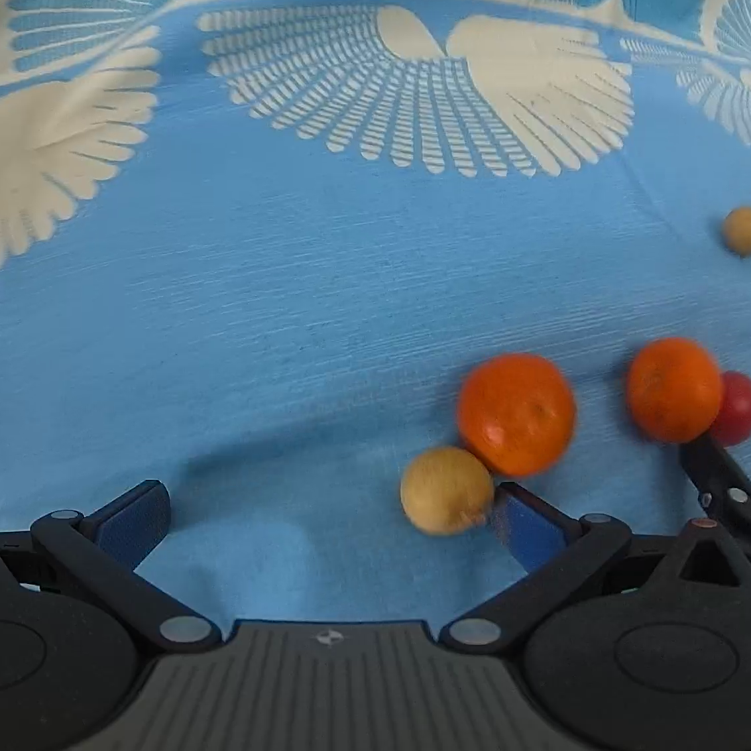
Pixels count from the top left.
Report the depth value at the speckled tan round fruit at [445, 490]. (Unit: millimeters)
135

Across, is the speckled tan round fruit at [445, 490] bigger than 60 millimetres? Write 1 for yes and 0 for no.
0

